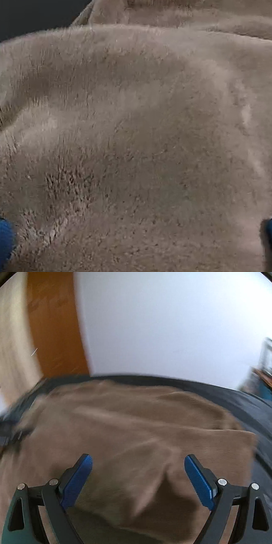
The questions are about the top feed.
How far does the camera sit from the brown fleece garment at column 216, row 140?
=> ~10.7 cm
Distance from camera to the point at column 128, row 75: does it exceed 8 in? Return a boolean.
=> false
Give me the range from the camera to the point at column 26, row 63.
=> ~13.3 cm
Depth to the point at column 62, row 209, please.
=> ~9.8 cm
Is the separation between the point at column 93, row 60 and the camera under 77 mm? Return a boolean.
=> false
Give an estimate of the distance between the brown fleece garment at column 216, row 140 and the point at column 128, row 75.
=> ~4.6 cm
